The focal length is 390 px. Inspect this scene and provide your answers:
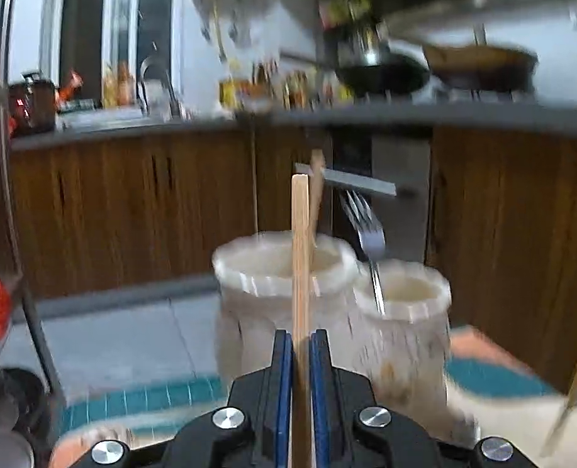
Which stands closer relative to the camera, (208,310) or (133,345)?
(133,345)

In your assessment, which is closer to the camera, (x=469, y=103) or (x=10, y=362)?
(x=469, y=103)

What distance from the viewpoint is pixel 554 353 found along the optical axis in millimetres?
488

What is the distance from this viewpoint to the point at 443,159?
2.262 ft

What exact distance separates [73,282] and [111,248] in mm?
230

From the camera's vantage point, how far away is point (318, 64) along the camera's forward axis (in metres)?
1.19

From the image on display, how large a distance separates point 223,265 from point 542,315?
1.754ft

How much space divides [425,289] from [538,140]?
0.39m

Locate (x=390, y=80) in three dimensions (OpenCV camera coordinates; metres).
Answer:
(0.327, -0.503, 1.161)

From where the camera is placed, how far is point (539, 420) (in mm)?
255

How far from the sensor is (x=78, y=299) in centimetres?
149.2

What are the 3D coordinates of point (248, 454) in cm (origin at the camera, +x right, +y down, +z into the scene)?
(-0.9, 4.6, 7.1)

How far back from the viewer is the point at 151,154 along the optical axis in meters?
1.50

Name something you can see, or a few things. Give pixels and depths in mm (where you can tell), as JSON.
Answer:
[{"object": "wooden chopstick", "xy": [301, 246], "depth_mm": 158}, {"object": "silver fork", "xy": [364, 230], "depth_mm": 305}, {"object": "white ceramic holder", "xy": [283, 291]}]

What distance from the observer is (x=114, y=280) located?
5.074 feet

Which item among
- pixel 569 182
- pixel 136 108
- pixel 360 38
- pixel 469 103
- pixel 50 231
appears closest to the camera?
pixel 569 182

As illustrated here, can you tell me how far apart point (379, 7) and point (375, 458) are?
171.8 cm

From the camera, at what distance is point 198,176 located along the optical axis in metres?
1.60
